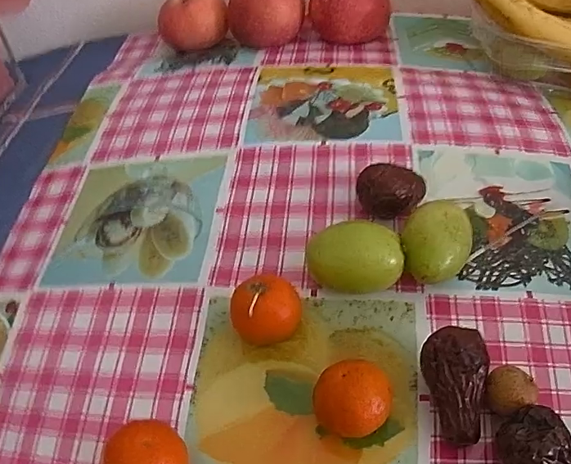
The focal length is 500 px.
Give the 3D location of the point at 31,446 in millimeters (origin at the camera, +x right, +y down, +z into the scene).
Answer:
(-140, 111, 231)

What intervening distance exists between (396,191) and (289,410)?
141 mm

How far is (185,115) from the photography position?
0.408 meters

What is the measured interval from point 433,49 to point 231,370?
0.375 meters

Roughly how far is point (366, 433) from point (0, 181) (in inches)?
15.00

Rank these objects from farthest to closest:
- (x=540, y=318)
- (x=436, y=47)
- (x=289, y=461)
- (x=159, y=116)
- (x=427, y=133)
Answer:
(x=436, y=47) → (x=159, y=116) → (x=427, y=133) → (x=540, y=318) → (x=289, y=461)

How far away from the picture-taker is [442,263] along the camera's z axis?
251 mm

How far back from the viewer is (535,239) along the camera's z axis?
0.291m

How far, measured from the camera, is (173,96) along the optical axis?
43.2cm

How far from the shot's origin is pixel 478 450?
0.683 feet

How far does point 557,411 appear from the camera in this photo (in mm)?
216

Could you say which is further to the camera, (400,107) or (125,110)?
(125,110)

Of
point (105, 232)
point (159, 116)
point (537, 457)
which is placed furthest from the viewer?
point (159, 116)

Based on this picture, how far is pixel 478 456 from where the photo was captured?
20.6 cm

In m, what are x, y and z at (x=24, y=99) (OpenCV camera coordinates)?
(-0.286, -0.168, 0.506)

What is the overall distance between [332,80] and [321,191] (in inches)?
5.34

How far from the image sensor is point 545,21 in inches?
13.94

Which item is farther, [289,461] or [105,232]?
[105,232]

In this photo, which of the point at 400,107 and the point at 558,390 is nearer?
the point at 558,390

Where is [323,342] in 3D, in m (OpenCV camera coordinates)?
(0.020, 0.057, 0.257)

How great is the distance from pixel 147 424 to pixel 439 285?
0.570ft

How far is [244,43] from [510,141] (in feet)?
0.908

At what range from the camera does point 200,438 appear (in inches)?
8.93
